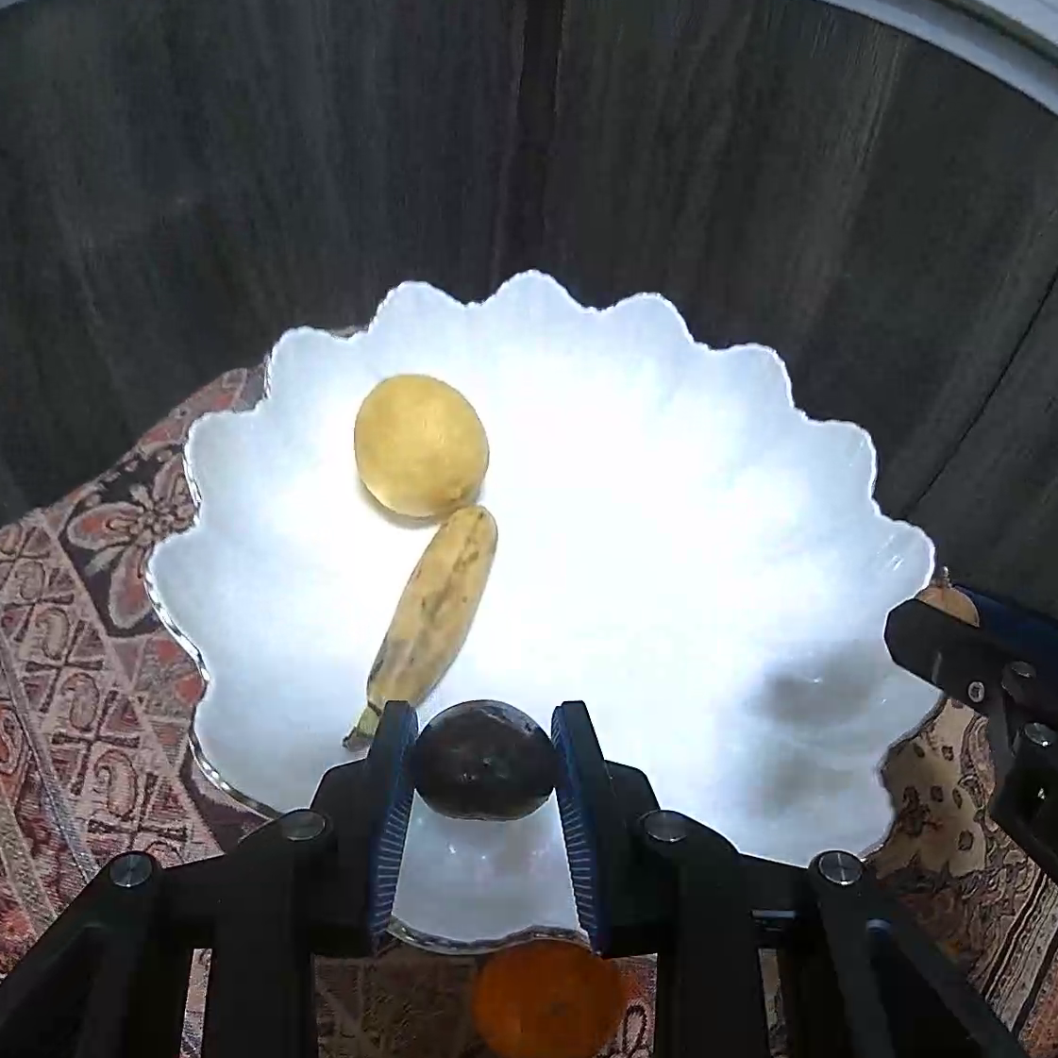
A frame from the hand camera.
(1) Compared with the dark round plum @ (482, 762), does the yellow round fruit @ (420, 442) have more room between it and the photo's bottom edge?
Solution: yes
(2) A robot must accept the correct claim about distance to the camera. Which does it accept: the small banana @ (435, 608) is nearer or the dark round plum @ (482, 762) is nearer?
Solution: the dark round plum is nearer
